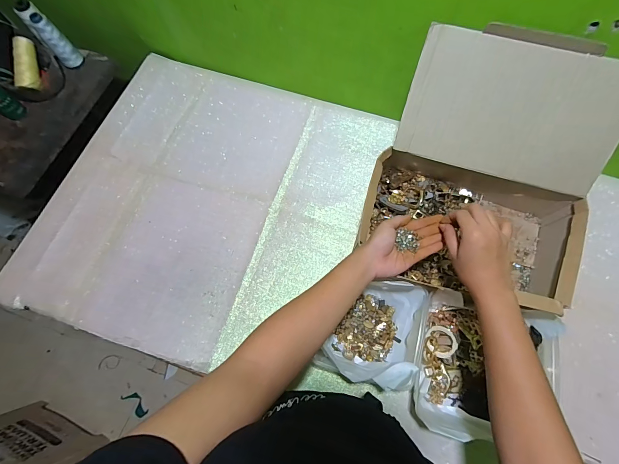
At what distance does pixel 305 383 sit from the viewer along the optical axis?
1.702ft

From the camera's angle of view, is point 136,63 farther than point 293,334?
Yes

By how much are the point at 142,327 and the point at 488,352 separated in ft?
1.796

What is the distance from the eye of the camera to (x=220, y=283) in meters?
0.584

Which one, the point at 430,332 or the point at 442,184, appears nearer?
the point at 430,332

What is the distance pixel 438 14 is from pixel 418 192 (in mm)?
277

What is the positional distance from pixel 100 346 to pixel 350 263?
1.337 meters

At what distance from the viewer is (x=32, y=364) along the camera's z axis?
1.328 metres

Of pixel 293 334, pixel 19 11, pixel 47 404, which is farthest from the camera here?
pixel 47 404

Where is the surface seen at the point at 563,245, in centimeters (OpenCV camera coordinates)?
(41.3, 2.2, 49.4)

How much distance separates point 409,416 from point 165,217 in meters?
0.572

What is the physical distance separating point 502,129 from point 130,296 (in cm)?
70.6

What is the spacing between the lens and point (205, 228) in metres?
0.627

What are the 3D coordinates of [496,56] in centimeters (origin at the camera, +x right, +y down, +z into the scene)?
(28.3, -26.6, 46.4)

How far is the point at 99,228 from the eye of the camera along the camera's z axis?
0.630 meters

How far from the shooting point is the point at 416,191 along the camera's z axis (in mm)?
582

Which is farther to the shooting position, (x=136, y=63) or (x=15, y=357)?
(x=15, y=357)

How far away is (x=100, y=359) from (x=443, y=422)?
1373mm

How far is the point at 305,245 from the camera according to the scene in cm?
59.6

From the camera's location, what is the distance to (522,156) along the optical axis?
1.621 feet

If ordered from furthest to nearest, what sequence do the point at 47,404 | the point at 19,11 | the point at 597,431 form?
1. the point at 47,404
2. the point at 19,11
3. the point at 597,431

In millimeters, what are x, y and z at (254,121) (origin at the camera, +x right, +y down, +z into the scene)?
(-122, -249, 707)

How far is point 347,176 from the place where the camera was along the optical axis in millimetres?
646
